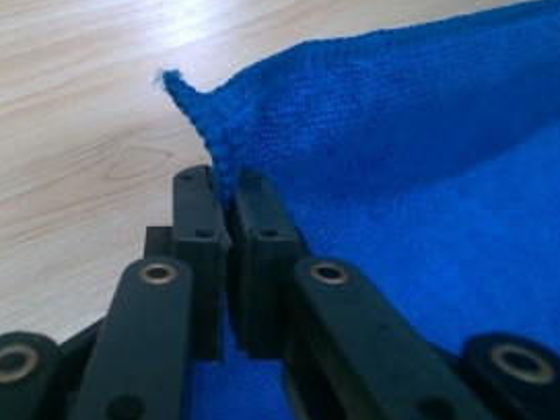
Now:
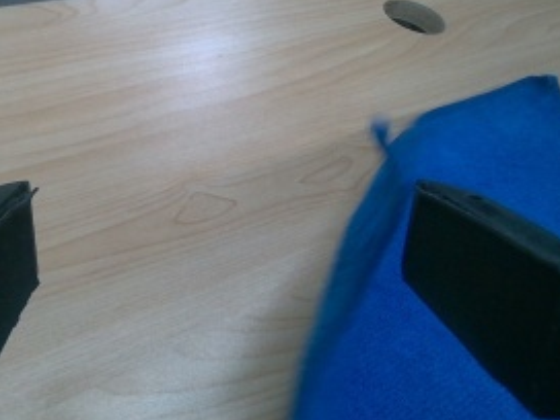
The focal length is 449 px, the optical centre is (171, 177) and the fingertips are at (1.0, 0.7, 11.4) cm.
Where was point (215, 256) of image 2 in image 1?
[146, 210]
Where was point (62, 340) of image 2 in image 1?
out of view
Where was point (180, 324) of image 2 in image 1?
[107, 281]
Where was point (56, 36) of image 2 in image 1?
out of view
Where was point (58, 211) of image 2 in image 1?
out of view
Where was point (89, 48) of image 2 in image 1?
[21, 2]
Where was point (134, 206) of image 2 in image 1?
[63, 165]
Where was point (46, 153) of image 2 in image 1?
out of view
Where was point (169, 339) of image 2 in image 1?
[93, 298]
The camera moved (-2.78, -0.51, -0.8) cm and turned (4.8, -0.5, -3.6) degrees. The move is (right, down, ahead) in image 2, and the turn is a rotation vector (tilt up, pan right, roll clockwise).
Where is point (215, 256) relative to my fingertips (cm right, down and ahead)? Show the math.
In image 1: (146, 210)
Lens distortion: small
Corrected for the turn = (146, 210) rotated by (-4.8, 0.5, 3.6) degrees = (146, 247)
Parallax in x = 146 - 215 = -69 px
Pixels from centre = 146 - 171 = -25 px
Depth = (focal length × move right - pixels from centre × move ahead) / parallax = (449 × (-2.78) - (-25) × (-0.8)) / (-69) = (-1248.22 - 20) / (-69) = -1268.22 / (-69) = 18.4 cm
Right of the camera = (x - centre x) × depth / focal length = (215 - 171) × 18.4 / 449 = 1.8 cm
Down from the camera = (y - centre y) × depth / focal length = (256 - 177) × 18.4 / 449 = 3.2 cm
From the fingertips = (right, down, depth) - fingertips = (1.8, 3.2, 18.4) - (1.0, 0.7, 11.4) = (0.8, 2.5, 7.0) cm
Between the fingers? no
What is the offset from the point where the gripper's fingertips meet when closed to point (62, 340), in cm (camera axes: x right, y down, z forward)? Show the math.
In image 1: out of view, so can't triangulate
Depth by eye ≈ 15.8 cm
Right of the camera = (x - centre x) × depth / focal length = (62 - 171) × 15.8 / 449 = -3.8 cm
Down from the camera = (y - centre y) × depth / focal length = (340 - 177) × 15.8 / 449 = 5.7 cm
From the fingertips = (right, down, depth) - fingertips = (-3.8, 5.7, 15.8) - (1.0, 0.7, 11.4) = (-4.8, 5.0, 4.4) cm
Between the fingers? no
